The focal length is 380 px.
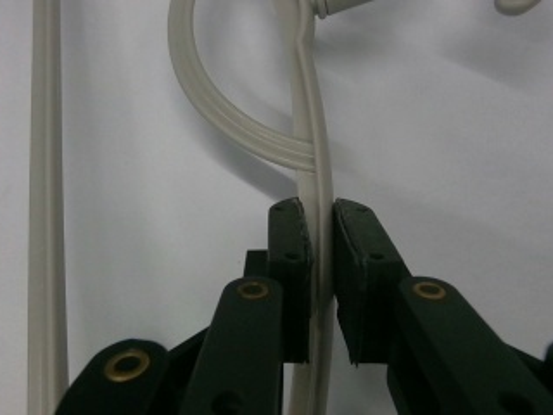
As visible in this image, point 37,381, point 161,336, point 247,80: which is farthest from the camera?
point 247,80

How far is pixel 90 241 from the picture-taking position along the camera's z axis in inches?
5.51

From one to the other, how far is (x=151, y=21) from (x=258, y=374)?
16.3cm

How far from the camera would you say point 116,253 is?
5.38 inches

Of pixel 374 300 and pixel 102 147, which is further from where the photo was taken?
pixel 102 147

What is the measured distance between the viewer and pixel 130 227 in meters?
0.14

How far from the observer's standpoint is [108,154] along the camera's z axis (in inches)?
5.88

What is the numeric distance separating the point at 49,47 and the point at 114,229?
0.09 meters

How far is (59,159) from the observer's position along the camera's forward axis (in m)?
0.15

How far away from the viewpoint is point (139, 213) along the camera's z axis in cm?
14.0

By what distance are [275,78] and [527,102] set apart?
89mm

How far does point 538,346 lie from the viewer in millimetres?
104

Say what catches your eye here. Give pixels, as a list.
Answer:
- grey hanger (311, 173)

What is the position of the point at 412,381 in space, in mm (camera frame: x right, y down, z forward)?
(23, 30, 64)

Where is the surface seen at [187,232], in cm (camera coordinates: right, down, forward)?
(-3.1, 0.9, 13.4)

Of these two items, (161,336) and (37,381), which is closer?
(37,381)

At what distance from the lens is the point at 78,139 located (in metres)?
0.15

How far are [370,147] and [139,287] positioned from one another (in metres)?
0.09
